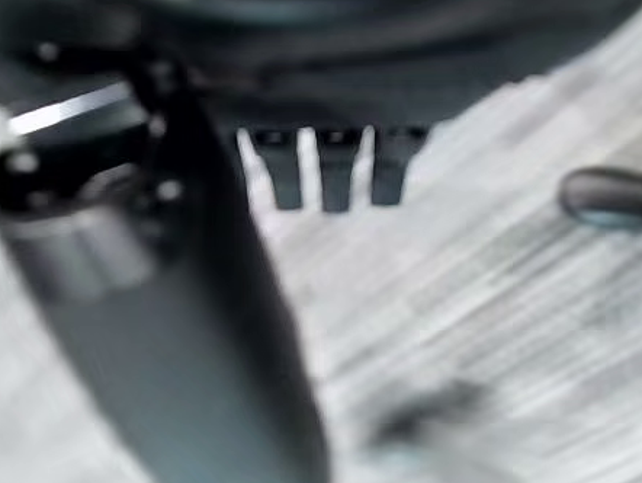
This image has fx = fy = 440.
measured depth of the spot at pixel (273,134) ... 11 cm
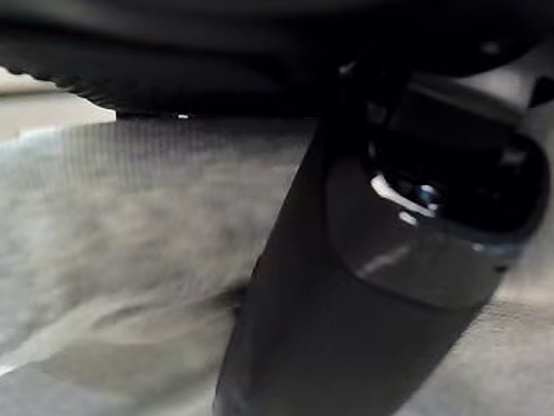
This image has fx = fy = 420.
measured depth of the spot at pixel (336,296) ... 7 cm
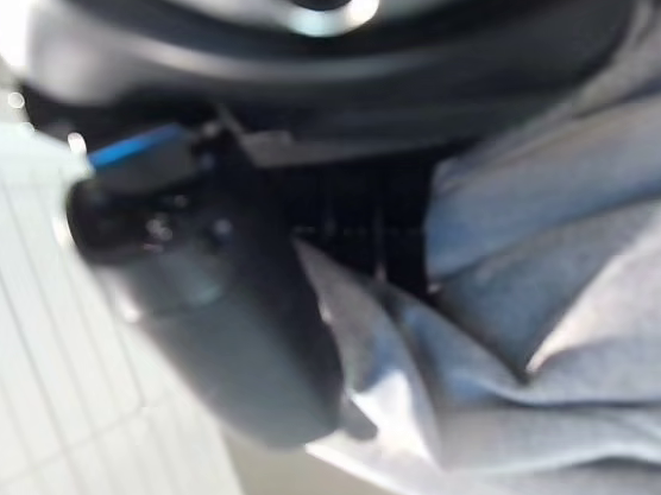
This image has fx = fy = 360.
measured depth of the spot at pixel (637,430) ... 6 cm
